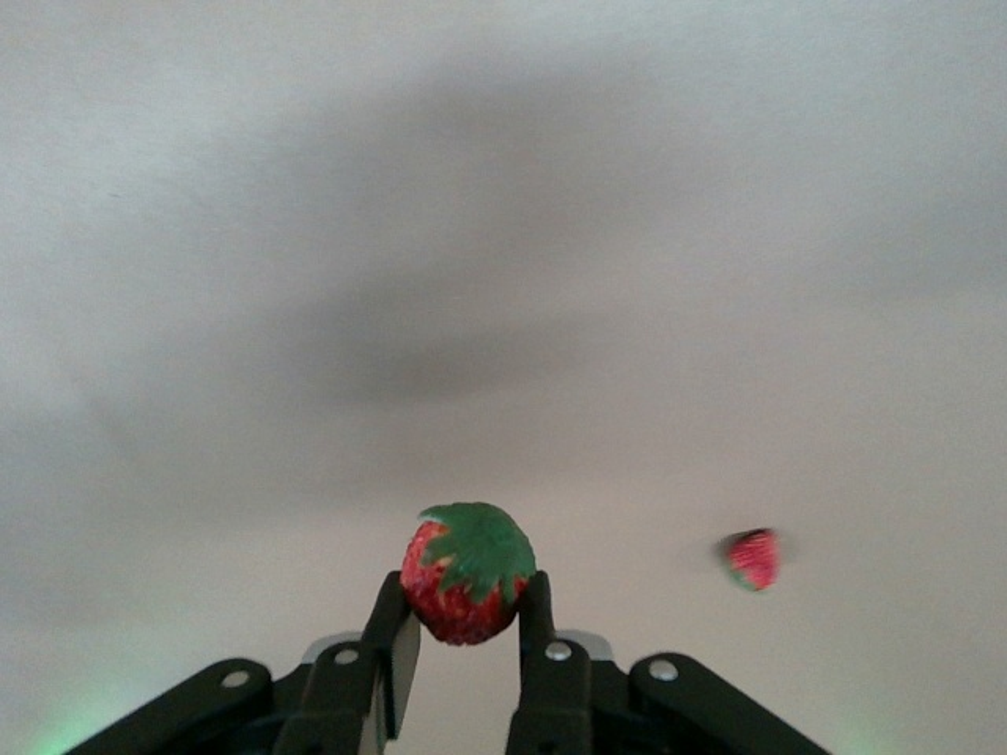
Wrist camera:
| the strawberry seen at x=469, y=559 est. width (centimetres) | 2.8 |
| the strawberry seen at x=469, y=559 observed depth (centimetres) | 14.0 |
